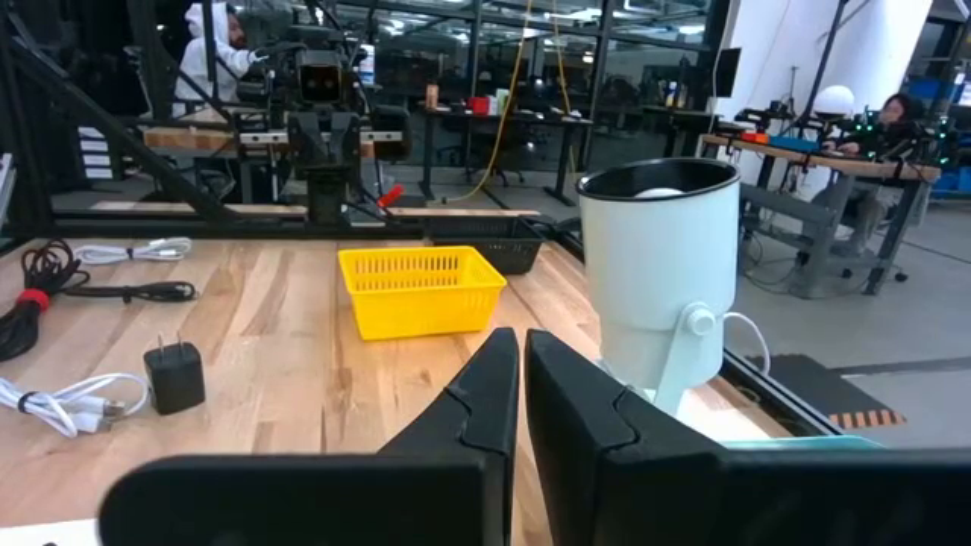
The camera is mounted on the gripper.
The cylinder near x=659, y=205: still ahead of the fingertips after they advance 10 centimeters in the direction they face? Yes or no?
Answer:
yes
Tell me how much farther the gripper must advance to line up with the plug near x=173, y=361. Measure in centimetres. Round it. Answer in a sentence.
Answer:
The plug near x=173, y=361 lies ahead of the gripper tips, along the gripper axis, by 20 centimeters.
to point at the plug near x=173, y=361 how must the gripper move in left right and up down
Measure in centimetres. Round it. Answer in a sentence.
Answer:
The planar move that aligns the end effector with the plug near x=173, y=361 is 23 centimeters to the left and 13 centimeters down.
